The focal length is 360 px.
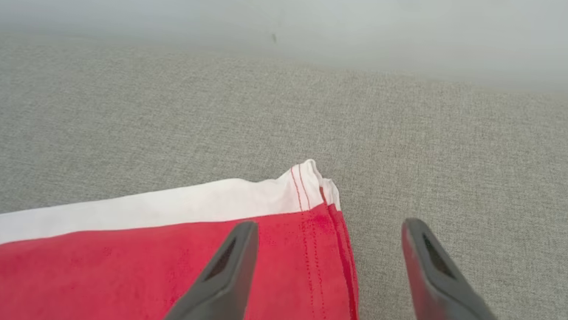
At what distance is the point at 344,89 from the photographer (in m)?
0.282

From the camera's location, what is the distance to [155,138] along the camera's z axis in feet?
0.873

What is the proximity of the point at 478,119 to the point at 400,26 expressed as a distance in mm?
210

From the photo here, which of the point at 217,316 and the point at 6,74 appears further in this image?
the point at 6,74

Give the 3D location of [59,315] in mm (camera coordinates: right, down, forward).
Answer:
(-112, 77, 184)

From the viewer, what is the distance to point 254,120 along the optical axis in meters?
0.269

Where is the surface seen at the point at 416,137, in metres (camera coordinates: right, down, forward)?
(0.090, -0.017, 0.241)

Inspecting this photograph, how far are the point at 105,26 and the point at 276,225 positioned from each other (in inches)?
18.36

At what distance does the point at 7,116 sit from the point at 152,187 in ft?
0.475

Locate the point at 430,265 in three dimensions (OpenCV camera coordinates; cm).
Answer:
(3.7, 2.6, 8.3)

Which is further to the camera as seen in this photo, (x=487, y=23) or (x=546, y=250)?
(x=487, y=23)

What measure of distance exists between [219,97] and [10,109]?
15.7cm

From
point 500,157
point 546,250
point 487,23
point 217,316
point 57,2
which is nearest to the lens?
point 217,316

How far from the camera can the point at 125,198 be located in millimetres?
233

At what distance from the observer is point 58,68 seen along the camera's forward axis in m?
0.332

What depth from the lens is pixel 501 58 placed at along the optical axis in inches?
15.93

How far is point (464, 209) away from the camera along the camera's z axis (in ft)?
0.653

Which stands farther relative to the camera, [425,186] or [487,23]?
[487,23]

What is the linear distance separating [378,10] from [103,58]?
0.276 metres

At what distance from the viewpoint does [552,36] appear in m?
0.368

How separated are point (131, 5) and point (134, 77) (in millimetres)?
245

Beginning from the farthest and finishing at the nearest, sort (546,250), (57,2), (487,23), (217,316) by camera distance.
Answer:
(57,2)
(487,23)
(546,250)
(217,316)

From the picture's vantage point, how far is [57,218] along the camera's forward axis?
9.04 inches
